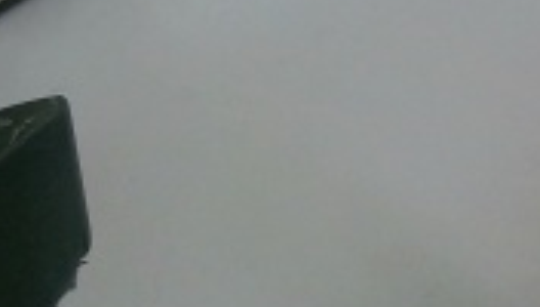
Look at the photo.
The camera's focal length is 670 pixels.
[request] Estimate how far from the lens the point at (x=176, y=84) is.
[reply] Estimated at 11.1 inches.
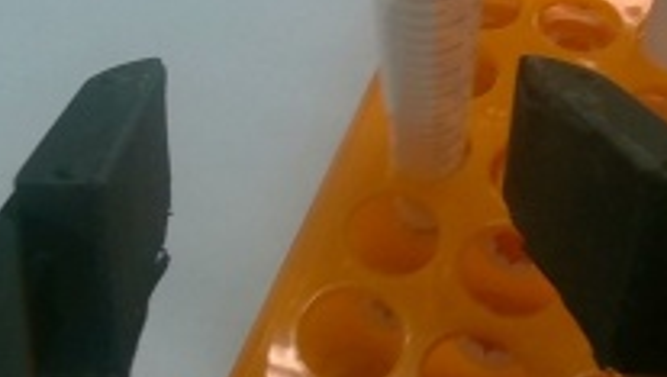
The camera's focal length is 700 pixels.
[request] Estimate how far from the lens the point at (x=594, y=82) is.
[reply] Estimated at 3.6 inches.
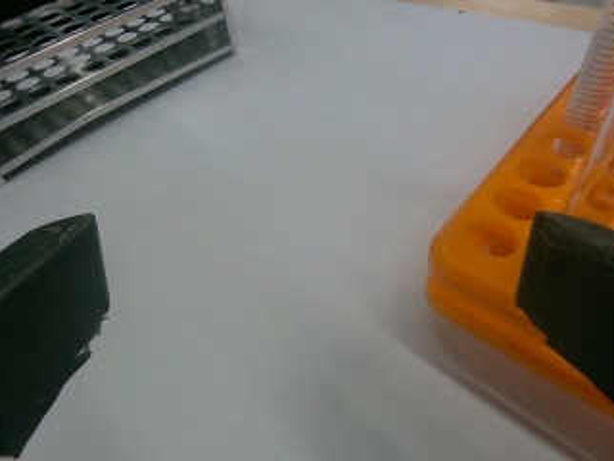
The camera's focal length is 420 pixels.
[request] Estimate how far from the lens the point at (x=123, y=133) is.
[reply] Estimated at 13.0 inches.
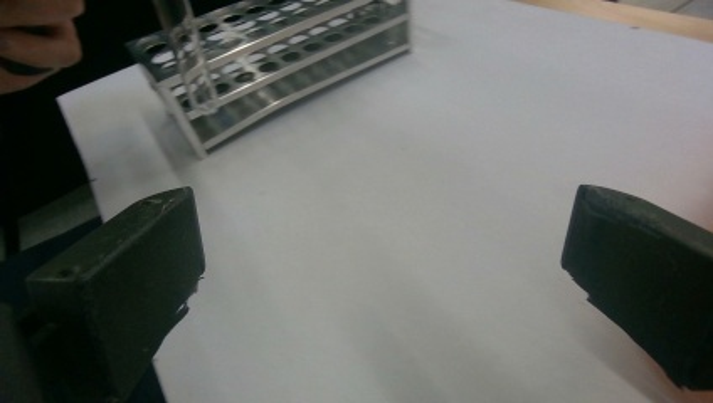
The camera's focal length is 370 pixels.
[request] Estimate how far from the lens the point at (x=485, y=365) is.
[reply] Estimated at 6.7 inches.
